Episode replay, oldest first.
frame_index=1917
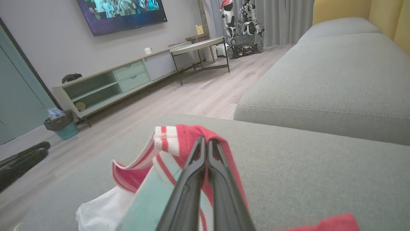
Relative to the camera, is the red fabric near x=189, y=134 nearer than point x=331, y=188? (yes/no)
Yes
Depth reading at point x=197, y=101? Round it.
162 centimeters
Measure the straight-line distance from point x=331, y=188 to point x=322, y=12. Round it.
279 centimeters
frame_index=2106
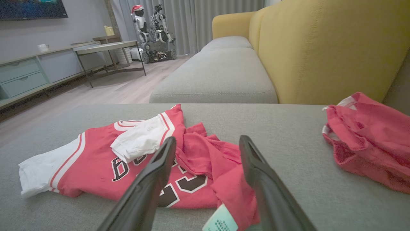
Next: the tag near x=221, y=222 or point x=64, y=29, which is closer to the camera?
The tag near x=221, y=222
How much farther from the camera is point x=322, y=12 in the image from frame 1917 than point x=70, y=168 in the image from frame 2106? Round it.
175 centimeters
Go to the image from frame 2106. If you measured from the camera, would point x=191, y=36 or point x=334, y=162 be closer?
Point x=334, y=162
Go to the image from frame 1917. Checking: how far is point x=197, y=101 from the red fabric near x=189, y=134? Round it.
154 centimeters
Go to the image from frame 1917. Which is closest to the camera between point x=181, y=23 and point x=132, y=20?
Point x=132, y=20
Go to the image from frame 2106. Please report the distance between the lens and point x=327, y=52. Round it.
44 centimeters
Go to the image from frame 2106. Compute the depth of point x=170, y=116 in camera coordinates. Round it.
35 centimeters
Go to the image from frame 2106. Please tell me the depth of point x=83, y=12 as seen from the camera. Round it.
251 centimeters
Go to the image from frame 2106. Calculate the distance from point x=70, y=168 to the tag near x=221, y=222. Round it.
26 centimeters
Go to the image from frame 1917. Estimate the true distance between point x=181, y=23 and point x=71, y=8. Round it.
178 centimeters
